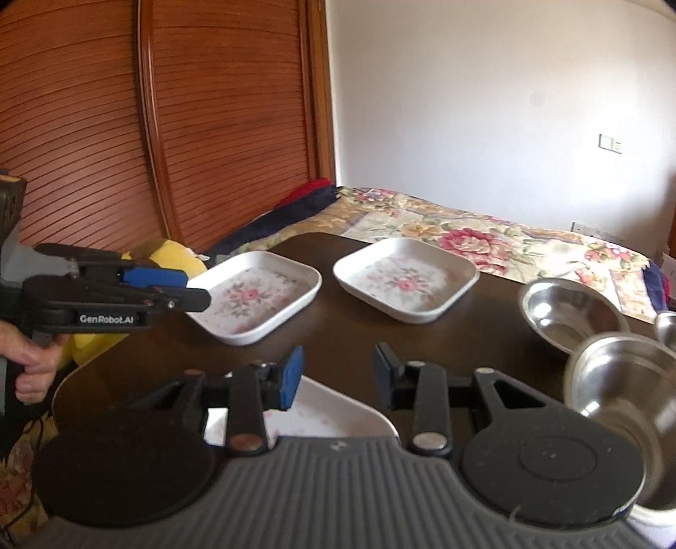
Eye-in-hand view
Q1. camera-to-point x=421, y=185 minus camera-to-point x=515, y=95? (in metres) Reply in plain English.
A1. How much farther point x=421, y=185 is than point x=515, y=95 from the camera: 0.640 m.

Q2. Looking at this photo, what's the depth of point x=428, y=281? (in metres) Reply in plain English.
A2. Point x=428, y=281 appears at a camera distance of 0.366 m.

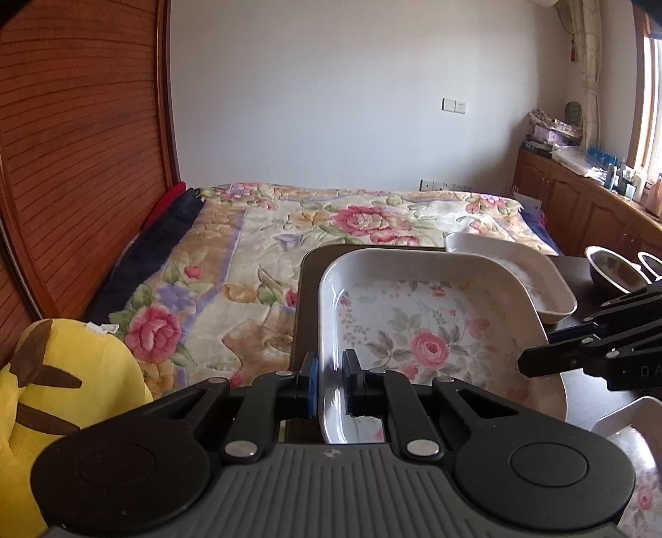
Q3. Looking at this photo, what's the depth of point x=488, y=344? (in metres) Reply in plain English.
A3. Point x=488, y=344 appears at a camera distance of 0.183 m.

